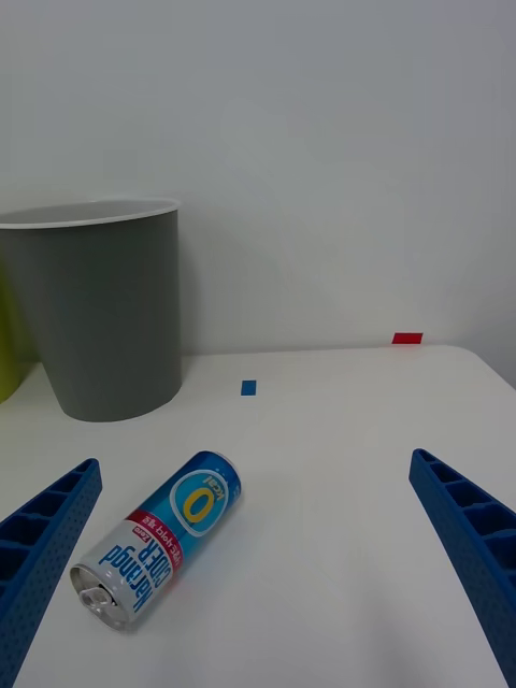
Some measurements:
Q: Compared to the can @ [161, 543], how much farther from the lens is the point at [344, 481]? Use a full sentence.
A: Taking the can @ [161, 543] as the reference, the point at [344, 481] is farther away by 11 cm.
Q: Is the point at [268, 68] less than 70 cm out from the lens?
A: Yes
Q: How far is the point at [219, 371] away from the point at [151, 663]? Use a full sentence.
A: The straight-line distance between the point at [219, 371] and the point at [151, 663] is 37 cm.
Q: What's the z-distance of the point at [298, 519] from the camera? Use a full sentence.
A: The z-distance from the camera to the point at [298, 519] is 35 cm.
